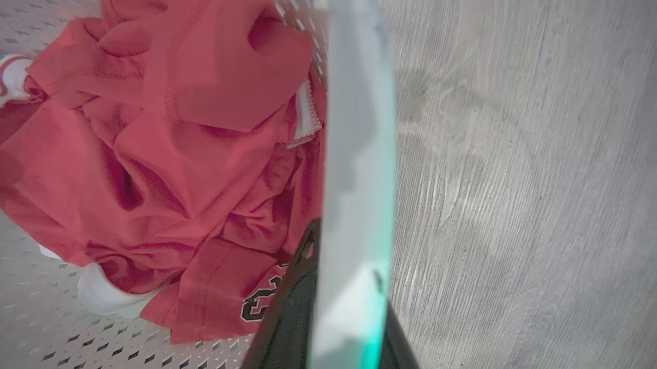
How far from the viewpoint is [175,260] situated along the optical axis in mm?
189

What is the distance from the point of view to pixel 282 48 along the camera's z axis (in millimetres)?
132

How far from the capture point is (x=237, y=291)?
0.612ft

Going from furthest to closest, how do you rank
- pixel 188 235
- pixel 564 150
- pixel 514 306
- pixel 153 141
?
1. pixel 514 306
2. pixel 564 150
3. pixel 188 235
4. pixel 153 141

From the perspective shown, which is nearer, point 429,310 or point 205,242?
point 205,242

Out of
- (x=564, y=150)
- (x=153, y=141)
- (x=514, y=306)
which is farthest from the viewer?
(x=514, y=306)

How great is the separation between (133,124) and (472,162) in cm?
31.0

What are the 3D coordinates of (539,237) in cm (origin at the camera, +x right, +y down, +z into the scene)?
(24.5, 6.4, 28.3)

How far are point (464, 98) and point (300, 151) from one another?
0.677 feet

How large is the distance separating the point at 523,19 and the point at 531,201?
0.645ft

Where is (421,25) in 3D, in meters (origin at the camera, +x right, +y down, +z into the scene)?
(0.102, -0.170, 0.269)

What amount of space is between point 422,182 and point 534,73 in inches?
6.44

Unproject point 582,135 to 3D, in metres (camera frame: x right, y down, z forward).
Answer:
(0.279, -0.051, 0.262)

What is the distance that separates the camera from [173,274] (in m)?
0.194

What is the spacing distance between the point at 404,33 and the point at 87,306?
1.274 ft

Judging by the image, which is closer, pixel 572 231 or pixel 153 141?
pixel 153 141

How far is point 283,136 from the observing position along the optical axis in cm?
16.5

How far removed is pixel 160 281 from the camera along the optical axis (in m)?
0.194

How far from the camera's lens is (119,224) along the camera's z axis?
171 mm

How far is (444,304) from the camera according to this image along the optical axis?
31.3 cm

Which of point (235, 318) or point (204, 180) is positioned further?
point (235, 318)

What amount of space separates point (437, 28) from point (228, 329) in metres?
0.346

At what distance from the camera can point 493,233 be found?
11.41 inches
